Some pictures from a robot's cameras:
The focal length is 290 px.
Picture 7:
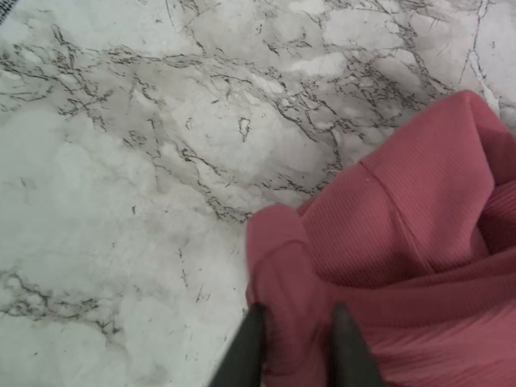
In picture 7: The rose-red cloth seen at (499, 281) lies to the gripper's right.
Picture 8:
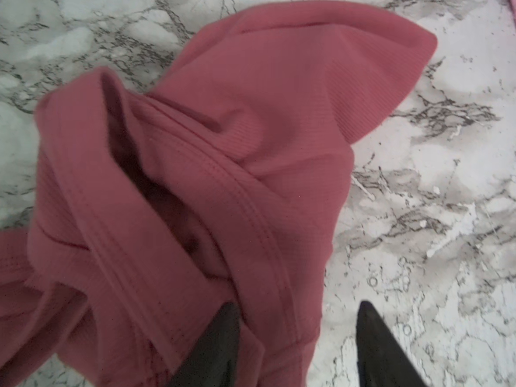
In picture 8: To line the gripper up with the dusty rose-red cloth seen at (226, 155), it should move 2.7 cm left and 3.1 cm up.
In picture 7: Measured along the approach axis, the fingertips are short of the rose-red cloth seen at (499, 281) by 1.0 cm.
